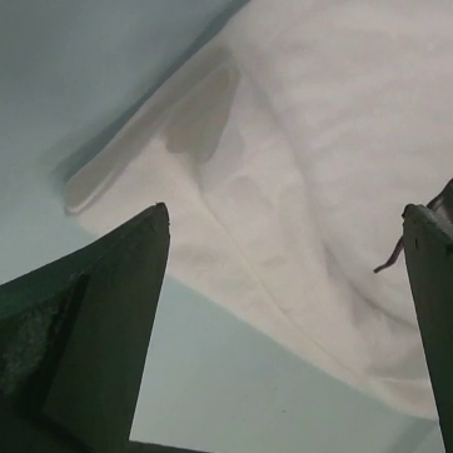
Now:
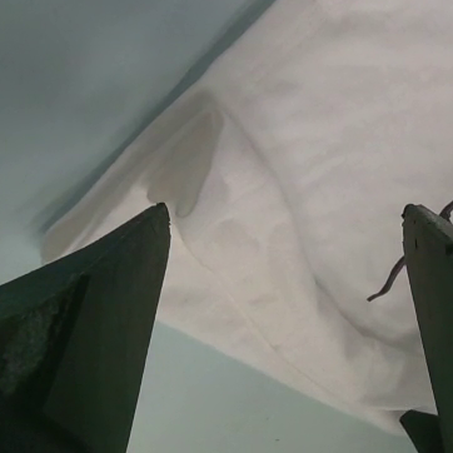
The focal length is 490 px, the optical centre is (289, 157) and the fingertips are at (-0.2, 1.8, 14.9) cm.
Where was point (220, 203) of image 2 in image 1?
[235, 157]
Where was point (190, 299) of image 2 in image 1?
[204, 257]
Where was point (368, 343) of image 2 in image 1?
[375, 314]
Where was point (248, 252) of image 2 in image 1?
[261, 210]
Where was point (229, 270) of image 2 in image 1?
[242, 228]
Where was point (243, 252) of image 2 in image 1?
[256, 210]
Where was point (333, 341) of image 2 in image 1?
[341, 307]
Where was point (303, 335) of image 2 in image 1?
[312, 300]
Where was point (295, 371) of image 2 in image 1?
[304, 336]
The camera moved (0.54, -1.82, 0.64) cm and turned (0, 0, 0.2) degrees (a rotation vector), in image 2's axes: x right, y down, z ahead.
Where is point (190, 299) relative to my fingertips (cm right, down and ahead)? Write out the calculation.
In image 1: (204, 257)
Lens distortion: small
With the camera's turn undone = (204, 257) rotated by (0, 0, -0.2) degrees = (204, 257)
Disparity in y = 257 - 299 = -42 px
Pixels from centre = 257 - 157 = 100 px
Depth = (focal length · move down - pixels from centre · move ahead) / disparity = (490 · (-1.82) - 100 · 0.64) / (-42) = (-891.8 - 64) / (-42) = -955.8 / (-42) = 22.8 cm
Right of the camera = (x - centre x) · depth / focal length = (190 - 289) · 22.8 / 490 = -4.6 cm
Down from the camera = (y - centre y) · depth / focal length = (299 - 157) · 22.8 / 490 = 6.6 cm
From the fingertips = (right, down, depth) - fingertips = (-4.6, 6.6, 22.8) - (-0.2, 1.8, 14.9) = (-4.4, 4.8, 7.9) cm
If I closed now, would that point be between the fingertips? no
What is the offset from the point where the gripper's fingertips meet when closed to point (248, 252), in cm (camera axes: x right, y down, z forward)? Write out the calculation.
In image 1: (261, 210)
Lens distortion: small
With the camera's turn undone = (261, 210) rotated by (0, 0, -0.2) degrees = (261, 210)
Disparity in y = 210 - 252 = -42 px
Pixels from centre = 210 - 157 = 53 px
Depth = (focal length · move down - pixels from centre · move ahead) / disparity = (490 · (-1.82) - 53 · 0.64) / (-42) = (-891.8 - 33.92) / (-42) = -925.72 / (-42) = 22.0 cm
Right of the camera = (x - centre x) · depth / focal length = (248 - 289) · 22.0 / 490 = -1.8 cm
Down from the camera = (y - centre y) · depth / focal length = (252 - 157) · 22.0 / 490 = 4.3 cm
From the fingertips = (right, down, depth) - fingertips = (-1.8, 4.3, 22.0) - (-0.2, 1.8, 14.9) = (-1.6, 2.5, 7.1) cm
If I closed now, would that point be between the fingertips? no
